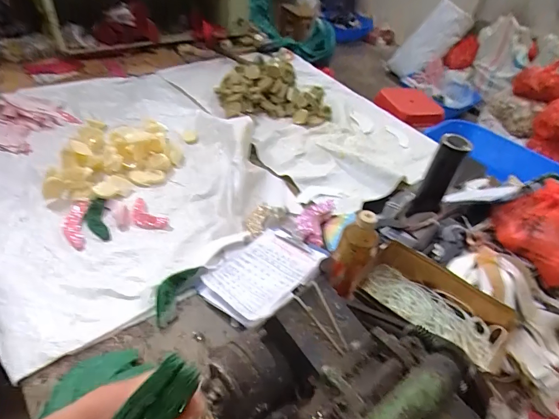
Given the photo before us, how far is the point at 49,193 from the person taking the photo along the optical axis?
2.583 feet

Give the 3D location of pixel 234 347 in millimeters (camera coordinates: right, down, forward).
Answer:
(-53, 165, 420)

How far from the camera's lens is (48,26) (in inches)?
47.88

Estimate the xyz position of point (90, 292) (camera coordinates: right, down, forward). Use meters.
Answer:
(-0.328, 0.145, 0.635)

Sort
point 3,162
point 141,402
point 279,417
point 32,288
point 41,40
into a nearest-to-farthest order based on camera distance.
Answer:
point 141,402
point 279,417
point 32,288
point 3,162
point 41,40

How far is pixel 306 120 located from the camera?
117.1cm

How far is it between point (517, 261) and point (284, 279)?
1.539 feet

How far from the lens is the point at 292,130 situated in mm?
1147

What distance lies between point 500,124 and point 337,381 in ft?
8.474

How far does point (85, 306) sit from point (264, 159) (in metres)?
0.595

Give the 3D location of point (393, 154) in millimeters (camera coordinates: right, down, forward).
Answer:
(354, -170, 1100)

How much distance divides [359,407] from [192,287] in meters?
0.413

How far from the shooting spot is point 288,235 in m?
0.738

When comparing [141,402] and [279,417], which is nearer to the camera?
[141,402]

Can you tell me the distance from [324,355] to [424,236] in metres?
0.499

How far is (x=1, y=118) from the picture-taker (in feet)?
3.234

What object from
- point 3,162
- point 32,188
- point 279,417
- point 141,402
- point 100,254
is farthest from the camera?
point 3,162

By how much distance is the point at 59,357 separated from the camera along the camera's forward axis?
539 mm

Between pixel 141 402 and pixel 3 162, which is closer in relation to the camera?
pixel 141 402

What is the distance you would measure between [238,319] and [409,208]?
521 millimetres

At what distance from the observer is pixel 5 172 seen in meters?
0.867

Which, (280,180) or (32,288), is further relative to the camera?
(280,180)

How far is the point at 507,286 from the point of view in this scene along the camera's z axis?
0.599 m
